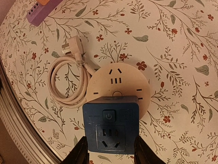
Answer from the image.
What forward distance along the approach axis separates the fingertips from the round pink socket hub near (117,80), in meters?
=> Roughly 0.095 m.
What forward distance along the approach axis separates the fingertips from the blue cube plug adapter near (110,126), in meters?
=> Roughly 0.020 m.
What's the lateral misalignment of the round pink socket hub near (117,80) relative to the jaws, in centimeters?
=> 1.1 cm right, more or less.
